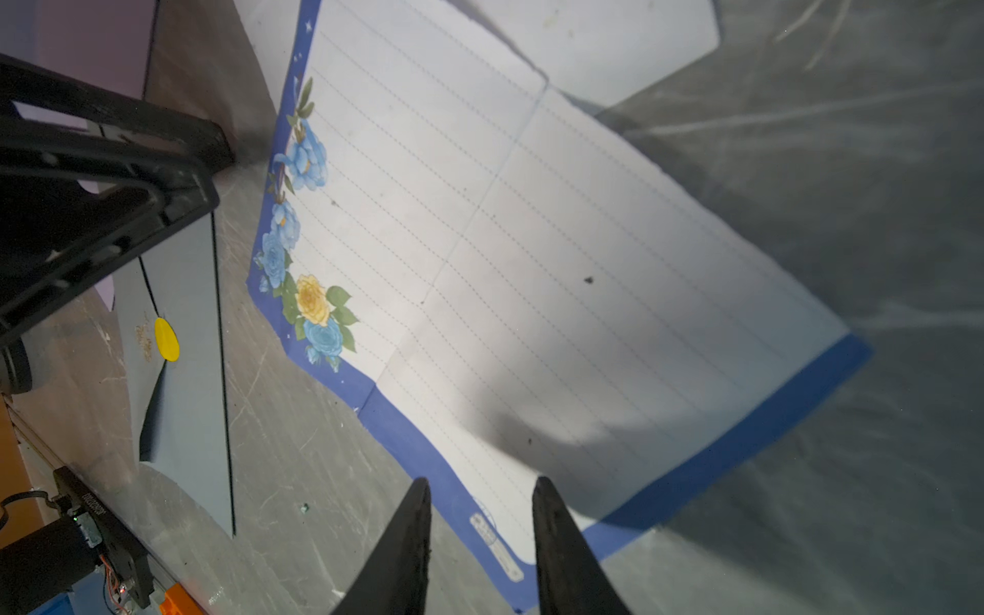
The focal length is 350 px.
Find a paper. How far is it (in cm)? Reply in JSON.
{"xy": [538, 321], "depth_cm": 9.8}
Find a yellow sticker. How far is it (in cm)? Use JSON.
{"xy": [165, 336], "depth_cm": 20.5}
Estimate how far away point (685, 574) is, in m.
0.094
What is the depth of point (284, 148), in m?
0.130
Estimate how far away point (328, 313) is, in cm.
13.8
